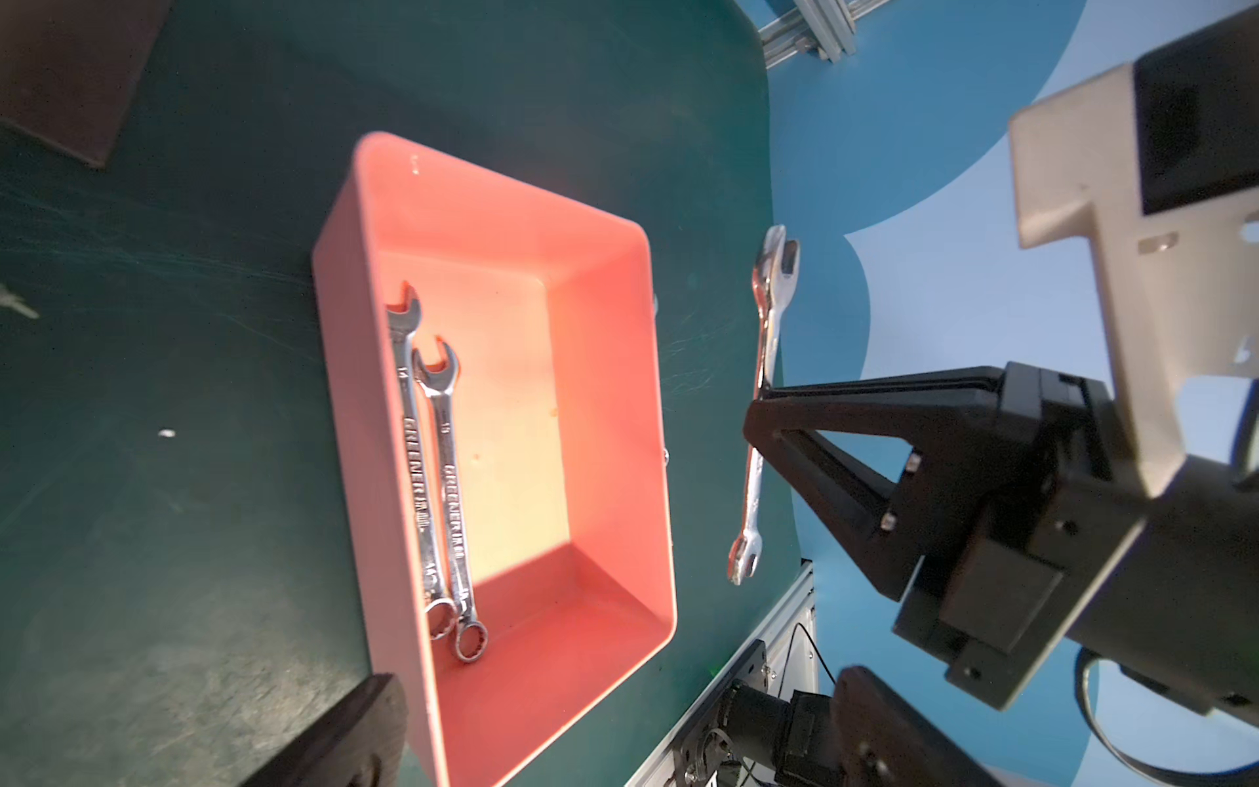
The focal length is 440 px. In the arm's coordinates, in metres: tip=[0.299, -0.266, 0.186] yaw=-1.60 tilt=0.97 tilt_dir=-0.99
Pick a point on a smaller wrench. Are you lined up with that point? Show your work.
Smaller wrench: pixel (404, 321)
Where the gripper would land if it went straight down: (394, 554)
Gap right in the image ≈ 0.023 m
Gap up in the image ≈ 0.095 m
Image right, in the arm's axes = (cos(yaw), sin(yaw)) = (cos(-1.60), sin(-1.60)) = (-0.029, -1.000)
Image up, in the arm's axes = (-sin(yaw), cos(yaw)) = (1.000, -0.029)
Move = gap right × image right + gap up × image up = 0.023 × (-0.029, -1.000) + 0.095 × (1.000, -0.029) = (0.094, -0.026) m
Goal = tip + move = (0.299, -0.266) + (0.094, -0.026) = (0.393, -0.292) m
Distance to move = √(0.094² + (-0.026)²) = 0.098 m
Lined up (within 0.02 m)? 0.098 ≥ 0.02, so no
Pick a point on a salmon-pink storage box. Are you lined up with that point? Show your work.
Salmon-pink storage box: pixel (526, 271)
Where the gripper would land if it went straight down: (394, 554)
Gap right in the image ≈ 0.100 m
Gap up in the image ≈ 0.136 m
Image right, in the arm's axes = (cos(yaw), sin(yaw)) = (cos(-1.60), sin(-1.60)) = (-0.029, -1.000)
Image up, in the arm's axes = (-sin(yaw), cos(yaw)) = (1.000, -0.029)
Move = gap right × image right + gap up × image up = 0.100 × (-0.029, -1.000) + 0.136 × (1.000, -0.029) = (0.133, -0.104) m
Goal = tip + move = (0.299, -0.266) + (0.133, -0.104) = (0.432, -0.370) m
Distance to move = √(0.133² + (-0.104)²) = 0.169 m
Lined up (within 0.02 m)? 0.169 ≥ 0.02, so no
